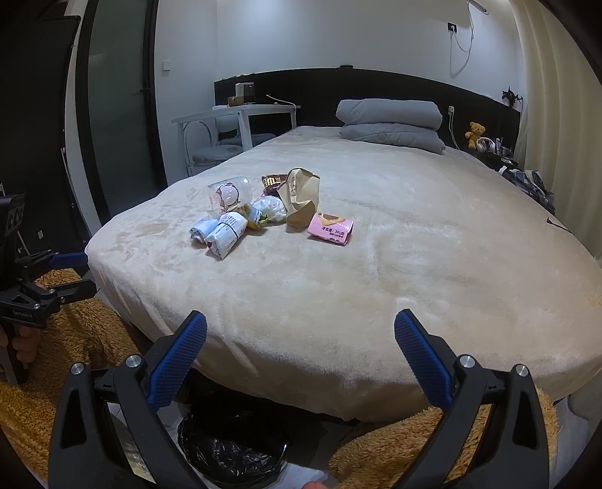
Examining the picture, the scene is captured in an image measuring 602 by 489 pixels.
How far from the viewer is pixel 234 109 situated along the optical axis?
1.054 metres

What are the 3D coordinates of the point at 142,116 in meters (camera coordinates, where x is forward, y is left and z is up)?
(1.220, 1.169, 1.001)

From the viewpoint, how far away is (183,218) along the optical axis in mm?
423

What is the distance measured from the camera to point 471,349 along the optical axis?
0.187 meters

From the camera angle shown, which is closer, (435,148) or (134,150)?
(435,148)

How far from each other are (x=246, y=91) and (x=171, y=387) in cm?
204.9

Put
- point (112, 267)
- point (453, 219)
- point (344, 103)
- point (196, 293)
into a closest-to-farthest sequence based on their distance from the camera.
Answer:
point (196, 293), point (112, 267), point (453, 219), point (344, 103)

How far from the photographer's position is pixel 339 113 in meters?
1.282

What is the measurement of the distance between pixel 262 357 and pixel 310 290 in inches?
3.82

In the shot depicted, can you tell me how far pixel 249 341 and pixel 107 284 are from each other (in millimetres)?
309

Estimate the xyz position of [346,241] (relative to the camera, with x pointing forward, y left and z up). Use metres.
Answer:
(0.346, -0.074, 0.012)

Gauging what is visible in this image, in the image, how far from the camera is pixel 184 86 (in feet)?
4.864

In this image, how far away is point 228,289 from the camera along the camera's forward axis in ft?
0.909

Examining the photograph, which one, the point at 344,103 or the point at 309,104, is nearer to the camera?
the point at 344,103

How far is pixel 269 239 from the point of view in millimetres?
357

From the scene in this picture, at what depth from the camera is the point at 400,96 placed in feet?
4.864

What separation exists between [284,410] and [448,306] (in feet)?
1.588
